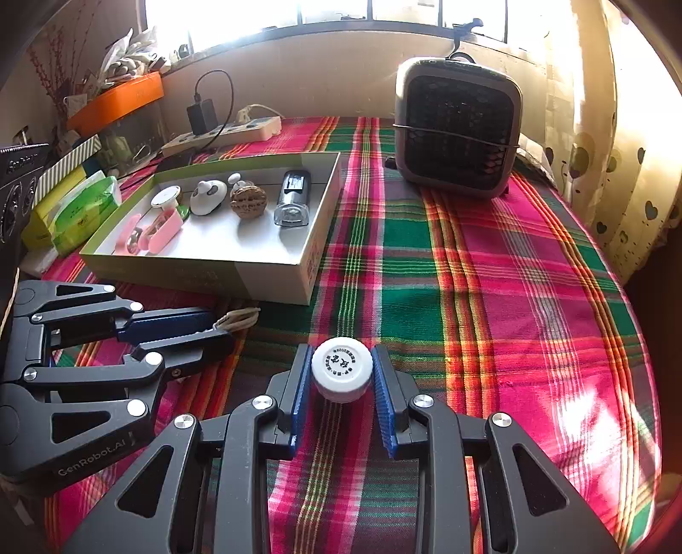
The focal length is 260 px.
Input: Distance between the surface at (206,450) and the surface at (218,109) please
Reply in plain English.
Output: The real-world distance between the surface at (206,450) and the surface at (218,109) is approximately 66.7cm.
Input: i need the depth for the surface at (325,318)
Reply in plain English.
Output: Seen from the camera, the surface at (325,318) lies at a depth of 14.9cm.
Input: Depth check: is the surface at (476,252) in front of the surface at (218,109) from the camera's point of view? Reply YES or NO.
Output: YES.
